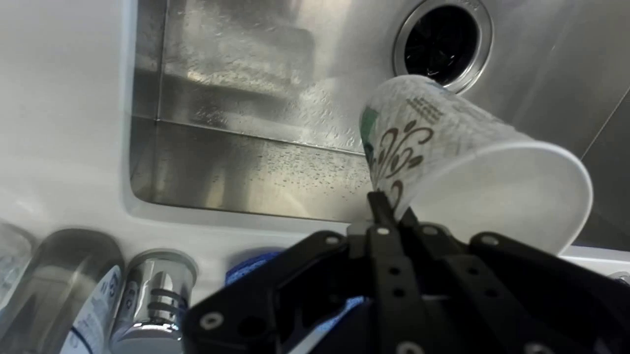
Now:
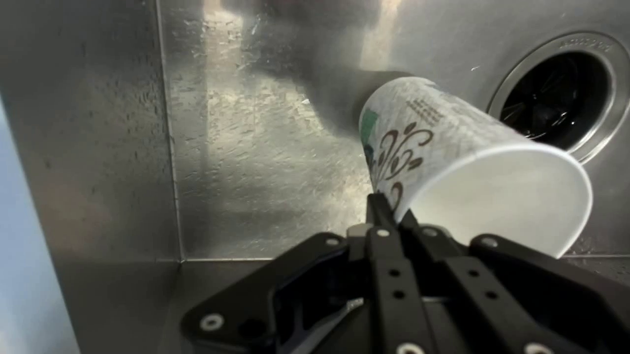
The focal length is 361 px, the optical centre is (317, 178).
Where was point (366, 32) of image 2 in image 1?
out of view
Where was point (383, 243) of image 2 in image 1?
on the gripper
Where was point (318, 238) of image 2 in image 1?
on the gripper
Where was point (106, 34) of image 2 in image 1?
out of view
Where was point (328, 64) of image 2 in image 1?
out of view
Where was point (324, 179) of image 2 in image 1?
[280, 73]
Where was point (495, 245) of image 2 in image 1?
on the gripper
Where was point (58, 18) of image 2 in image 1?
out of view
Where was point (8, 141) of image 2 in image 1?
out of view
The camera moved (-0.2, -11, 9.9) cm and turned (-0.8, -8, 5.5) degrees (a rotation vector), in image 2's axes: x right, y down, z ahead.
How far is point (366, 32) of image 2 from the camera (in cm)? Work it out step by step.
Match in image 1: out of view, so can't triangulate
Estimated depth ≈ 22.1 cm
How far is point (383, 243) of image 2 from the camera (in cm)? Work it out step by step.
Match in image 1: it moves with the camera, so can't triangulate
Estimated depth ≈ 11.9 cm
